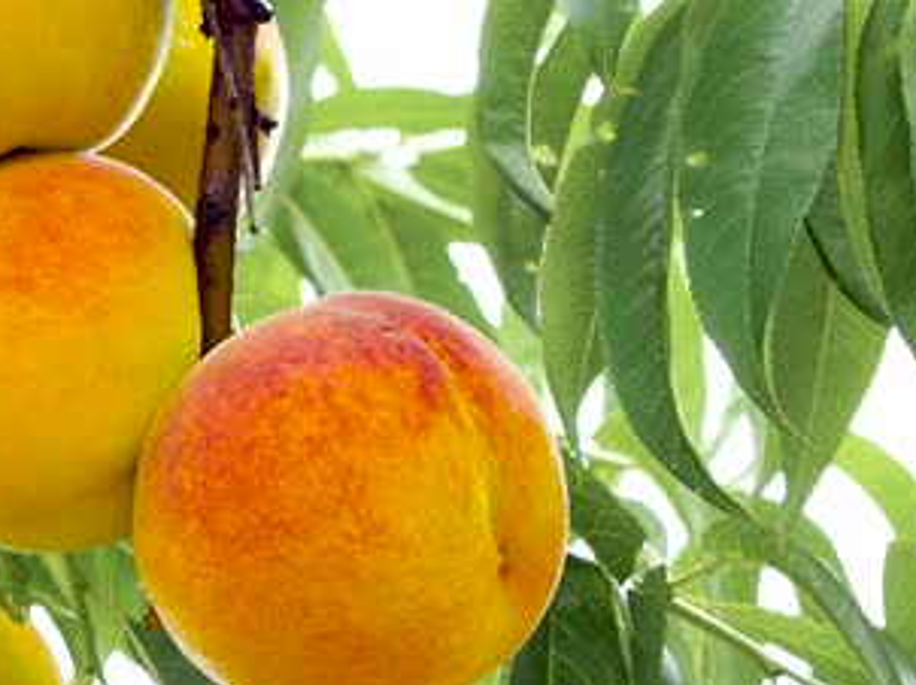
which is deeper the twig at [784, 668] or the yellow peach at [350, 510] I'd go with the twig.
How far do you reckon the spot at [22, 513] is from the blurred leaf at [571, 286]? approx 13.6 cm
Roughly how far is the narrow leaf at [817, 368] from the twig at [784, 668] in the actual scene? About 12.9 cm, straight-line.
depth from camera for the spot at [168, 574] The spot at [168, 574] sits about 68.9 cm away.
Depth reading at the narrow leaf at [817, 368]? Estimated at 78.3 cm.
how far away is the blurred leaf at [571, 286] from the camera in this shot 78.3 cm or so.
